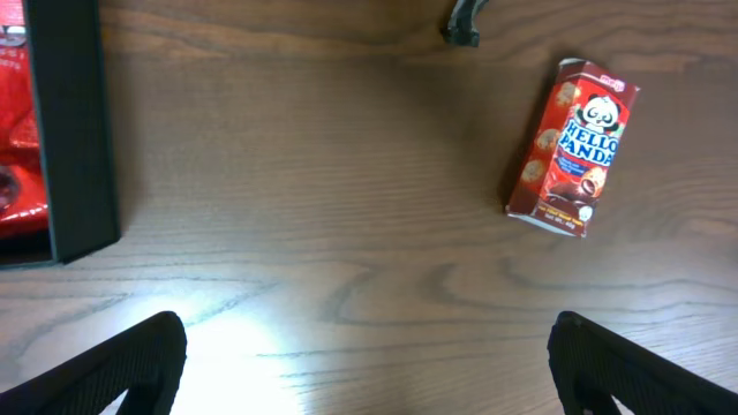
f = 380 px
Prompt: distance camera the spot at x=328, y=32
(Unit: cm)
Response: That's 30.6 centimeters.

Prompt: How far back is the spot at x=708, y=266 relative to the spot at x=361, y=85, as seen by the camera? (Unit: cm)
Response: I'd say 11.1 centimeters.

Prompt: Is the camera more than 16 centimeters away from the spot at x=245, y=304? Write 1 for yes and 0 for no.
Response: 1

